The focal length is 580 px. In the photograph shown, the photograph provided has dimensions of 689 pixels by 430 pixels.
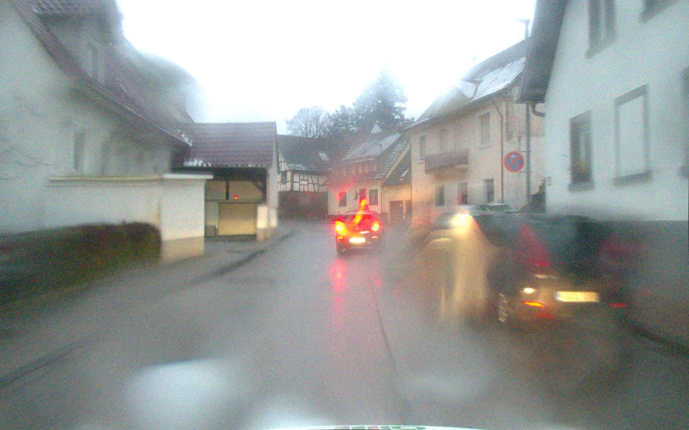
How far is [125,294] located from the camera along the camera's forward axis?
402 inches

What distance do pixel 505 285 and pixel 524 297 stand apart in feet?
1.76

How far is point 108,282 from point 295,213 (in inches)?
1967

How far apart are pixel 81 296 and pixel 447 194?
89.7ft

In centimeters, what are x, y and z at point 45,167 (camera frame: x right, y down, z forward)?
(-824, -112, 1566)

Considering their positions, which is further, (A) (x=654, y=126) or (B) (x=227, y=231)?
(B) (x=227, y=231)

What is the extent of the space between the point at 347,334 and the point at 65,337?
347 centimetres

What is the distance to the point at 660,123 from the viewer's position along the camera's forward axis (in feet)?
33.1

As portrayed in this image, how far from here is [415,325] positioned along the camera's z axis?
797 cm

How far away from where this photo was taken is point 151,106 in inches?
1035

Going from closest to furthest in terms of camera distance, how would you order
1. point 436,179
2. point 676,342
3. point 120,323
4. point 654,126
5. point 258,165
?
point 676,342 → point 120,323 → point 654,126 → point 258,165 → point 436,179

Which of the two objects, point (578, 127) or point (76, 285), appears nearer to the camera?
point (76, 285)

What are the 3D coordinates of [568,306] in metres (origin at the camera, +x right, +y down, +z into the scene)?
(2.75, 1.14, 7.27)

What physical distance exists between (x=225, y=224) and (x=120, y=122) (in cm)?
1221

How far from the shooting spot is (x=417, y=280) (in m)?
12.6

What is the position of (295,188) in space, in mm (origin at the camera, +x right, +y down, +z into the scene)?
(-5859, -2349, 62063)

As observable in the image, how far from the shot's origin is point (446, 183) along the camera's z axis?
35.8 meters

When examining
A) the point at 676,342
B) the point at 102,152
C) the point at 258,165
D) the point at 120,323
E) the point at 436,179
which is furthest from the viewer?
the point at 436,179

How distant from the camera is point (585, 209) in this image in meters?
13.2

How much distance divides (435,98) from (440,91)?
61 cm

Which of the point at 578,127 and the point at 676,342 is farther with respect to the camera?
the point at 578,127

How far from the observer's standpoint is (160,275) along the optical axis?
1298 centimetres

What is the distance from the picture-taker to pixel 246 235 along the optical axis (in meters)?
32.3
